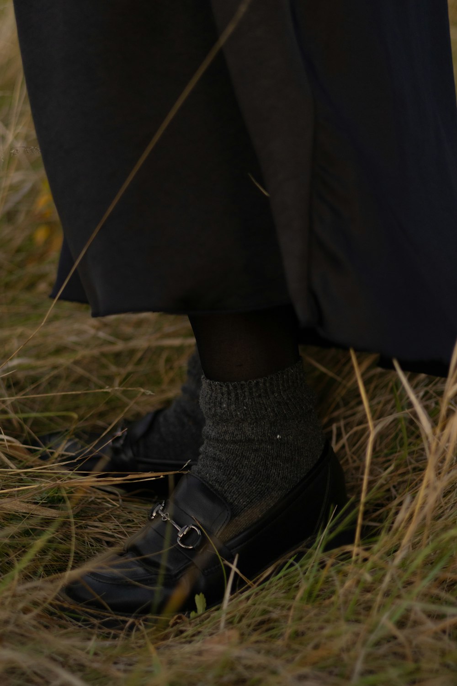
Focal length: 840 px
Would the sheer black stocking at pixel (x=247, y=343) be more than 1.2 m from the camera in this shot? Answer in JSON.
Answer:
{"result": false}
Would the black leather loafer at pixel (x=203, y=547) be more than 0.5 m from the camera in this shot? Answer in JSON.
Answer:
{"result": true}
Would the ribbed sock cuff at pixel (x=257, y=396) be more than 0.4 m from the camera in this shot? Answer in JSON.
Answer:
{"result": true}
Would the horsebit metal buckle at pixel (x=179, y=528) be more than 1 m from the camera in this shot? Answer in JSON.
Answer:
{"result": false}
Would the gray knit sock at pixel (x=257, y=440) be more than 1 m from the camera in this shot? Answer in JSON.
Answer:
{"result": false}
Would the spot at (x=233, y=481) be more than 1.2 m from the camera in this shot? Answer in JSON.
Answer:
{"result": false}
